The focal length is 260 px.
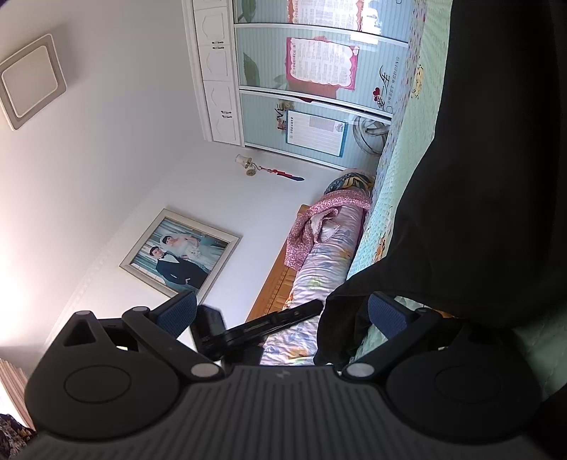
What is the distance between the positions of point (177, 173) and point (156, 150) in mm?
373

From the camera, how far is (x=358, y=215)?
1.505m

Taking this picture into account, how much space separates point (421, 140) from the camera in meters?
0.322

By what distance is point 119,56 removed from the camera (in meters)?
1.456

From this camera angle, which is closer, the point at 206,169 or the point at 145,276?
the point at 145,276

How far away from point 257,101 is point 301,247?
1809mm

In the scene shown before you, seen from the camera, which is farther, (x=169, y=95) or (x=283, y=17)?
(x=169, y=95)

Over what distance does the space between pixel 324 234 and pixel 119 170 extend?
6.108ft

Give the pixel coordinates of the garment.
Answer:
(478,176)

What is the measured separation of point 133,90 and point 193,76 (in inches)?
32.18

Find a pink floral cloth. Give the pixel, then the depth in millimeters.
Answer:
(319, 226), 1461 millimeters

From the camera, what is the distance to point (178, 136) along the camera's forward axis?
2.594 m

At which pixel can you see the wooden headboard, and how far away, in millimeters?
(276, 287), 1778 millimeters

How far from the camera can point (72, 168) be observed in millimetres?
1506

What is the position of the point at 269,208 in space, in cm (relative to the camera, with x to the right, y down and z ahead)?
(-13.5, -18.9, 239.6)

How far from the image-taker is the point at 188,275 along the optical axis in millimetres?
1990

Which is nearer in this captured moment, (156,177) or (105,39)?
(105,39)

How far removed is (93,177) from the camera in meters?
1.740

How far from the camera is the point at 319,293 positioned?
120.7 centimetres

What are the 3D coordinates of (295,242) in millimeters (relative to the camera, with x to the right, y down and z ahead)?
(57, 70, 1423)
